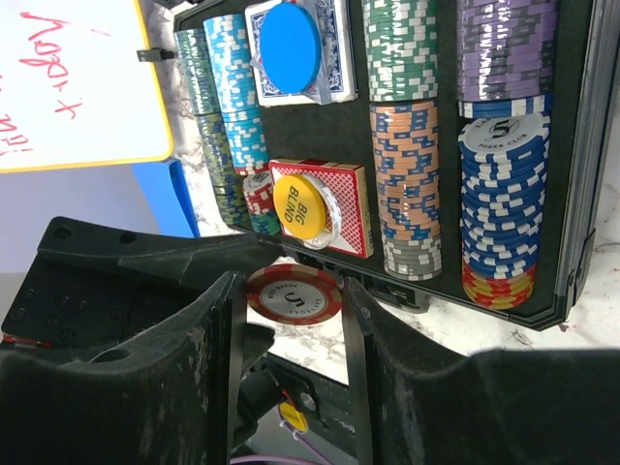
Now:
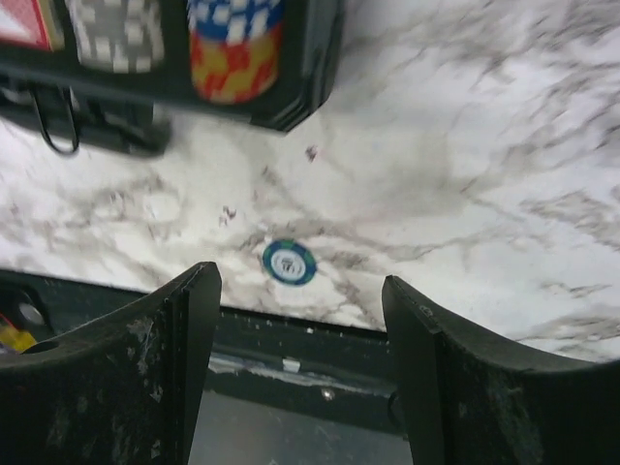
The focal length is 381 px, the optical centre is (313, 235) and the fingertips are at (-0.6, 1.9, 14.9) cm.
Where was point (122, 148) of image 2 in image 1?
[397, 306]
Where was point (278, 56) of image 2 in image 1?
[533, 285]
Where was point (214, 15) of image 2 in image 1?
[485, 260]
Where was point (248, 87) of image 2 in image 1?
[509, 306]
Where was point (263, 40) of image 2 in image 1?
[522, 276]
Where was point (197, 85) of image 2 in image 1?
[468, 296]
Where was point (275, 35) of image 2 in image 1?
[531, 273]
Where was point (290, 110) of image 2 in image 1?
[543, 316]
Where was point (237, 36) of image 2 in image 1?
[503, 273]
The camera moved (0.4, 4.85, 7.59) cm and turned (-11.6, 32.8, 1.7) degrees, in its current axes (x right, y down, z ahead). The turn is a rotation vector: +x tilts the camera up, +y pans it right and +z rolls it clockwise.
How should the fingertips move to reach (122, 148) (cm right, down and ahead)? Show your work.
Same point in image 1: (397, 306)
Lens distortion: small
Corrected for the turn = (397, 306) rotated by (11.6, -32.8, -1.7) degrees = (172, 228)
Disparity in y = 228 - 148 = 80 px
Pixels from centre = 228 - 235 = -7 px
Depth = (focal length * move down - pixels from centre * move ahead) / disparity = (381 * 4.85 - (-7) * 7.59) / 80 = (1847.85 - (-53.13)) / 80 = 1900.98 / 80 = 23.8 cm
Right of the camera = (x - centre x) * depth / focal length = (122 - 313) * 23.8 / 381 = -11.9 cm
Down from the camera = (y - centre y) * depth / focal length = (148 - 235) * 23.8 / 381 = -5.4 cm
From the fingertips = (right, down, depth) - fingertips = (-11.9, -5.4, 23.8) - (-0.6, 1.9, 14.9) = (-11.3, -7.3, 8.9) cm
Between the fingers? no
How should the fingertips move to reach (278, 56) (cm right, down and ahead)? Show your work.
Same point in image 1: (533, 285)
Lens distortion: small
Corrected for the turn = (533, 285) rotated by (11.6, -32.8, -1.7) degrees = (294, 201)
Disparity in y = 201 - 56 = 145 px
Pixels from centre = 201 - 235 = -34 px
Depth = (focal length * move down - pixels from centre * move ahead) / disparity = (381 * 4.85 - (-34) * 7.59) / 145 = (1847.85 - (-258.06)) / 145 = 2105.91 / 145 = 14.5 cm
Right of the camera = (x - centre x) * depth / focal length = (278 - 313) * 14.5 / 381 = -1.3 cm
Down from the camera = (y - centre y) * depth / focal length = (56 - 235) * 14.5 / 381 = -6.8 cm
From the fingertips = (right, down, depth) - fingertips = (-1.3, -6.8, 14.5) - (-0.6, 1.9, 14.9) = (-0.7, -8.7, -0.4) cm
Between the fingers? no
